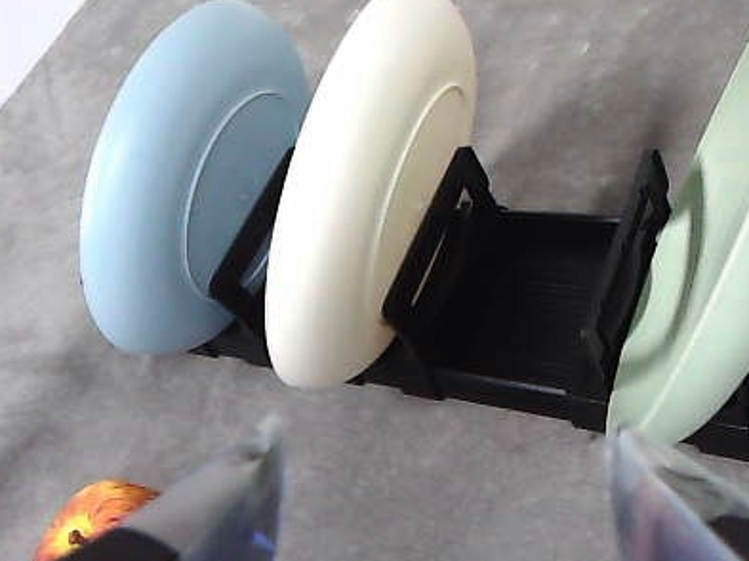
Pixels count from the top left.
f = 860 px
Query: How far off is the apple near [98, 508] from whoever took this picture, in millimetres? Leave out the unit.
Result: 451
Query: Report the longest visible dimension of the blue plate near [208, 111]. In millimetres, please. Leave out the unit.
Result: 191
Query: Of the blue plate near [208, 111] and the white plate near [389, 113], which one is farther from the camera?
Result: blue plate
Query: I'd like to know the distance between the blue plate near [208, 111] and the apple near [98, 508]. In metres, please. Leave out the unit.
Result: 0.214
